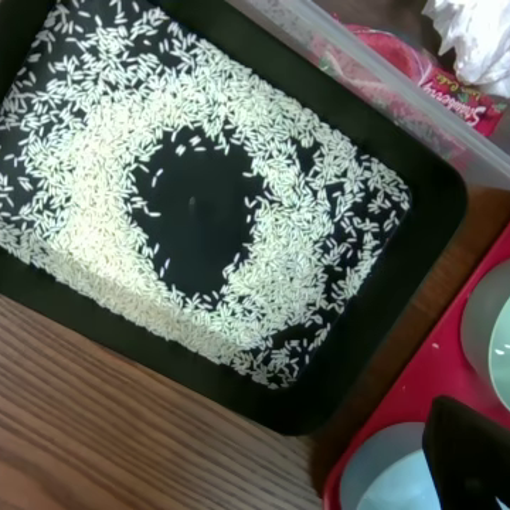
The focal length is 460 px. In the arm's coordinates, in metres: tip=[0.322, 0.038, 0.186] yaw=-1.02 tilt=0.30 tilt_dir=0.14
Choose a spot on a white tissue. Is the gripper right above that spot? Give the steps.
White tissue: pixel (480, 26)
Where the gripper would land: (166, 254)
Gap right in the picture ≈ 0.170 m
Gap up in the picture ≈ 0.131 m
Picture right, in the arm's axes = (cos(yaw), sin(yaw)) = (cos(-1.02), sin(-1.02)) = (0.523, -0.852)
Picture up, in the arm's axes = (-sin(yaw), cos(yaw)) = (0.852, 0.523)
Move = gap right · picture right + gap up · picture up = 0.170 · (0.523, -0.852) + 0.131 · (0.852, 0.523) = (0.201, -0.076) m
New position = tip + move = (0.322, 0.038) + (0.201, -0.076) = (0.523, -0.038) m
Length of the move = √(0.201² + (-0.076)²) = 0.215 m
Lined up (within 0.02 m)? 0.215 ≥ 0.02, so no
